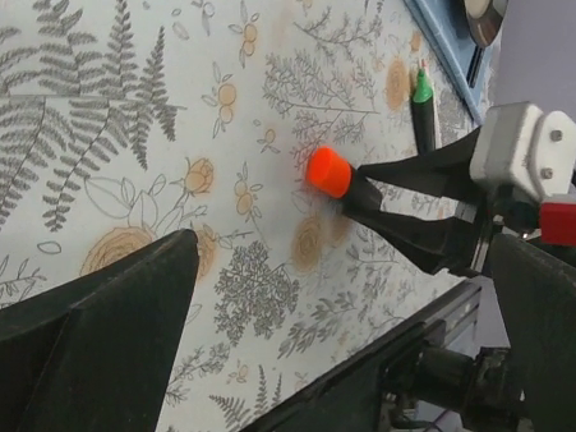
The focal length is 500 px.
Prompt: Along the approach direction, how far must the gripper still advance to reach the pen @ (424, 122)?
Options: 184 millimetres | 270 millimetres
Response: 270 millimetres

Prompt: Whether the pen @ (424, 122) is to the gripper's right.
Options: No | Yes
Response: Yes

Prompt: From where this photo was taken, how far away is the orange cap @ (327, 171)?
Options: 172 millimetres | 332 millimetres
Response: 332 millimetres

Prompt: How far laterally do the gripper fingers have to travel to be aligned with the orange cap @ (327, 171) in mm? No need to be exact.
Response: 13 millimetres left

